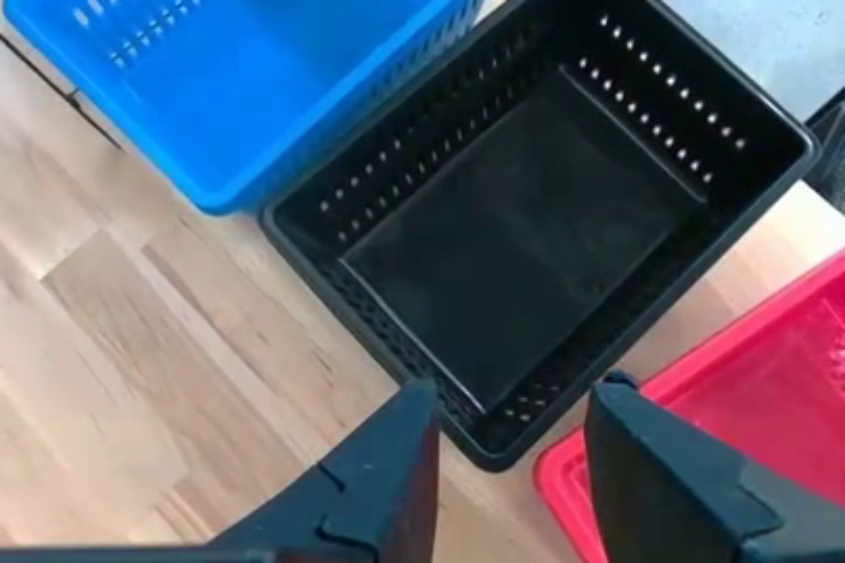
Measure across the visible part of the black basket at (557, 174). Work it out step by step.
Real size ≈ 16.1 cm
Edges: (372, 353), (699, 38)
Size in the image = √((699 - 372)² + (353 - 38)²) = 454 px
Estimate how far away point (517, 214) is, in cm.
30.7
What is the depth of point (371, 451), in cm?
7.7
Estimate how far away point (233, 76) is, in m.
0.319
